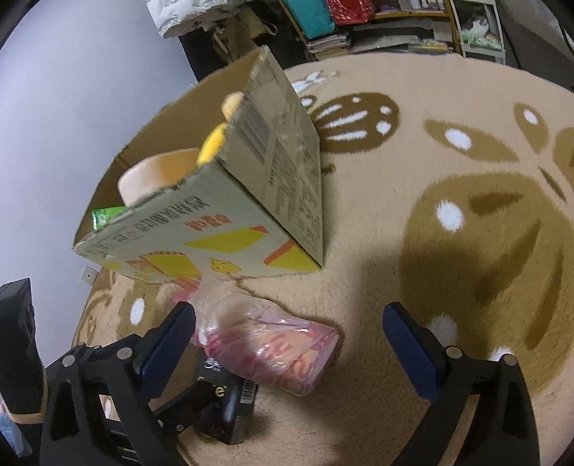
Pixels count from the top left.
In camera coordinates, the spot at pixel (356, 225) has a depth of 6.2in.
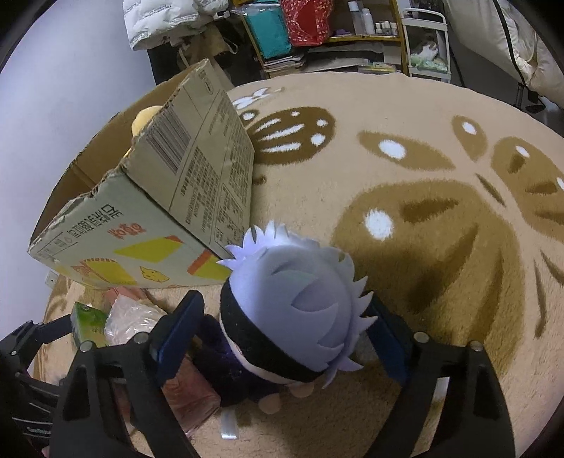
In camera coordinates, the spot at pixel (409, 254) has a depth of 4.6in.
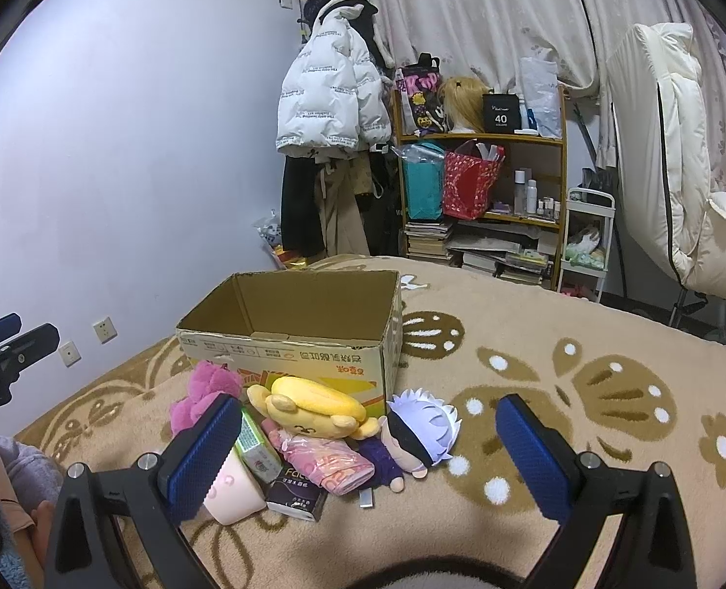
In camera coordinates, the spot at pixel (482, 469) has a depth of 9.1in.
